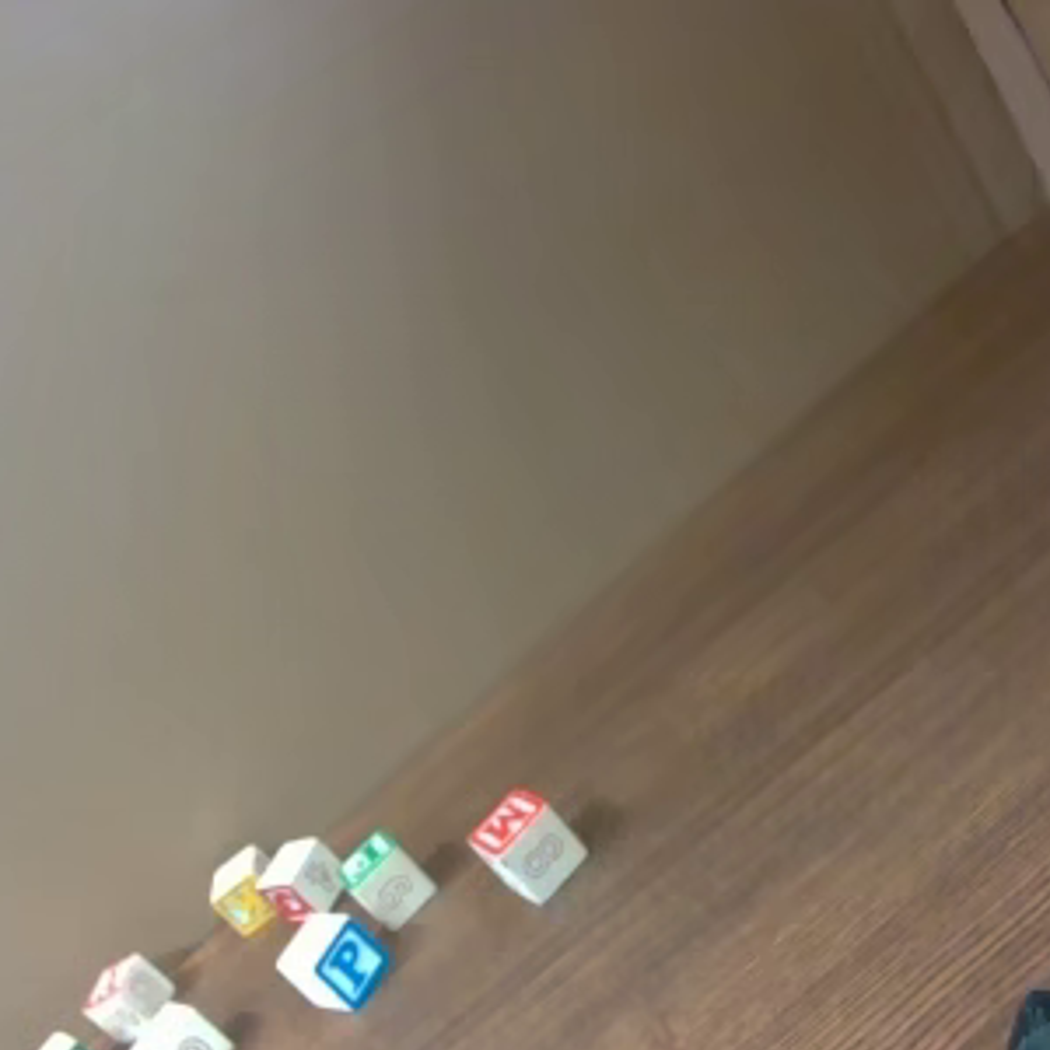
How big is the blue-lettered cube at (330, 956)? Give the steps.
Actual size ~ 4.2 cm
Opposite edges: (301, 927), (370, 996)
Size in pixels = sqrt((370 - 301)**2 + (996 - 927)**2) = 98 px
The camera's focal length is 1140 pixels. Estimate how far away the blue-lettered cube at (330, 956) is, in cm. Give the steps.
Depth = focal length * actual size / size in pixels = 1140 * 4.2 / 98 = 48.9 cm
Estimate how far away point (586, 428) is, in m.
0.638
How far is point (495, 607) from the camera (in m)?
0.648
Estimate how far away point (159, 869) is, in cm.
63.1
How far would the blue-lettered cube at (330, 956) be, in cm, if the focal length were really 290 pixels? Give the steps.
Depth = focal length * actual size / size in pixels = 290 * 4.2 / 98 = 12.4 cm
